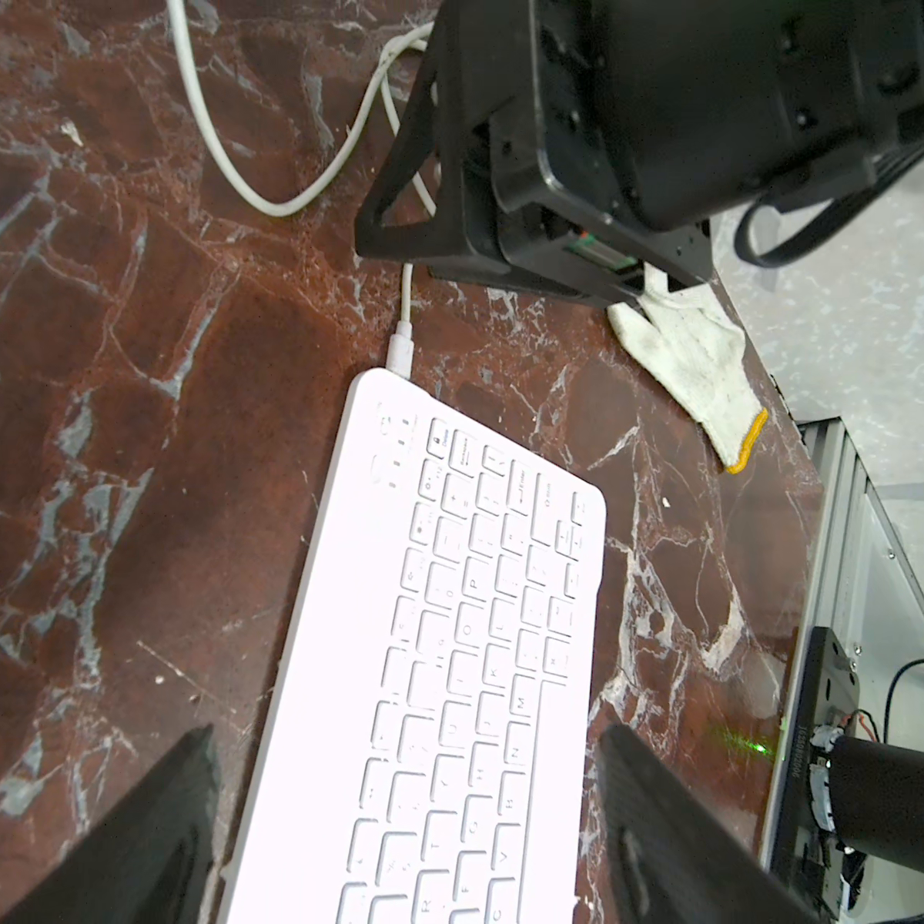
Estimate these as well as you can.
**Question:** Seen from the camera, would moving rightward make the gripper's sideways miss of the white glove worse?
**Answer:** no

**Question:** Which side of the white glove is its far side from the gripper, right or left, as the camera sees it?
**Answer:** right

